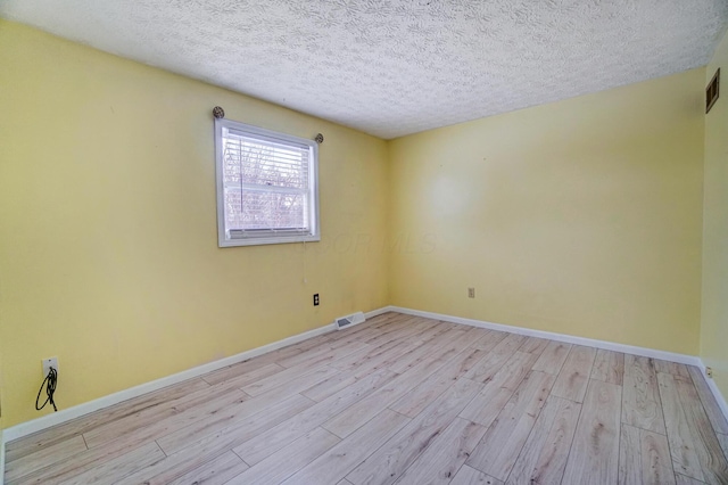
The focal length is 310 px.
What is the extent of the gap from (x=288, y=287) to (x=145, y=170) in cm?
154

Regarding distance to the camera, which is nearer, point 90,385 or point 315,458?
point 315,458

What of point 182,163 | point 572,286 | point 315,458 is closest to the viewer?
point 315,458

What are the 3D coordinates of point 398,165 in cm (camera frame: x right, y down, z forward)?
(47, -104, 421)

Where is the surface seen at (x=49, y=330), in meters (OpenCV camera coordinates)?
(-1.87, 0.52, 1.85)

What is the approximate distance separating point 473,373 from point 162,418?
2162mm

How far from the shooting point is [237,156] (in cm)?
270

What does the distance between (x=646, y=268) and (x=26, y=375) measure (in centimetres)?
444

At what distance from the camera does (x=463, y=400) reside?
206cm

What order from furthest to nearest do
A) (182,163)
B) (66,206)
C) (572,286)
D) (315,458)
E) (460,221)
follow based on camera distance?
(460,221) → (572,286) → (182,163) → (66,206) → (315,458)

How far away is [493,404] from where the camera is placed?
78.9 inches

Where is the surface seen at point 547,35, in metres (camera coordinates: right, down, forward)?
(1.14, -1.28, 1.93)

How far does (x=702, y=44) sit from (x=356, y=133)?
294cm

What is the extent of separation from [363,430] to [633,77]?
333cm

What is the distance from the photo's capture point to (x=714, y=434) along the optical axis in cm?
167

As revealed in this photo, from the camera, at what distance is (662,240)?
2.57m

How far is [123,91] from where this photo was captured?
2098 millimetres

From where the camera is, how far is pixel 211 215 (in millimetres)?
2533

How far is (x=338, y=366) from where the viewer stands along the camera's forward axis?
262 cm

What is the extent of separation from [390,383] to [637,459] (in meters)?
1.38

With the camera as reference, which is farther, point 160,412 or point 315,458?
point 160,412

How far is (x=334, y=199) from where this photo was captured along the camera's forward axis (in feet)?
11.7
